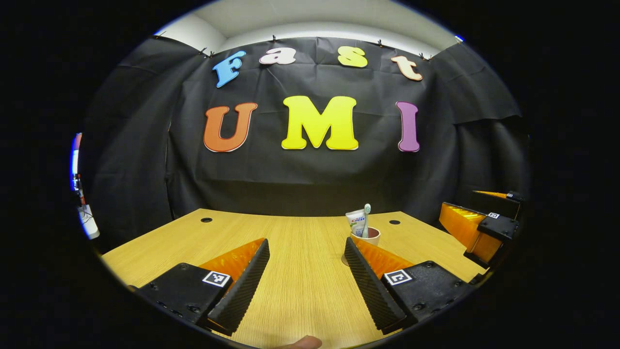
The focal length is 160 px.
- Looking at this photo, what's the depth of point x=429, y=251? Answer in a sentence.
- The scene depth at point x=429, y=251 is 331 mm.
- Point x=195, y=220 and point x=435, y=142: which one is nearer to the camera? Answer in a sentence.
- Of point x=195, y=220 and point x=435, y=142, the shallower in depth is point x=195, y=220.
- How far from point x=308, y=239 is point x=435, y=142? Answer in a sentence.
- The distance from point x=435, y=142 to point x=308, y=239 is 882 mm.
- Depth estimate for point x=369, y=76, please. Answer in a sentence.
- The distance between the camera and point x=369, y=76 comes out to 619 mm.
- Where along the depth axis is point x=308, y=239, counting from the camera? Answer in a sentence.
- Point x=308, y=239 sits 494 mm from the camera.
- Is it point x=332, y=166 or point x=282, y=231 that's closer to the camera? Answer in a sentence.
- In the comparison between point x=332, y=166 and point x=282, y=231, the closer to the camera is point x=282, y=231.
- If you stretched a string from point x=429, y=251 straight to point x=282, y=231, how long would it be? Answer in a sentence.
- The estimated distance from point x=282, y=231 to point x=429, y=251 is 535 mm.
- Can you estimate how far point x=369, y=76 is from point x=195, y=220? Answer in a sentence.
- A straight line from point x=195, y=220 to point x=369, y=76 would be 1192 mm long.
